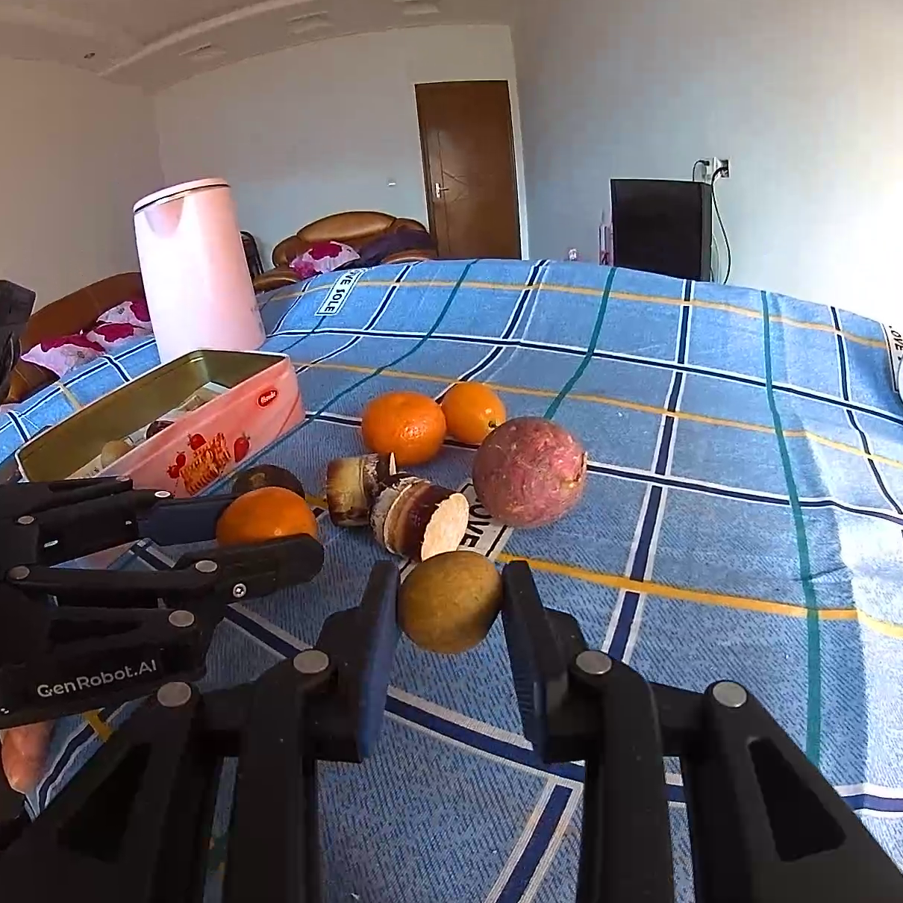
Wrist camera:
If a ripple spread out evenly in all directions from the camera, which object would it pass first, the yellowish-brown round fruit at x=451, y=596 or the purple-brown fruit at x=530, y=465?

the yellowish-brown round fruit

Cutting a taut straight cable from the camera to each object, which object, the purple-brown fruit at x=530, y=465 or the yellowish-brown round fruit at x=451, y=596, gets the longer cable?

the purple-brown fruit

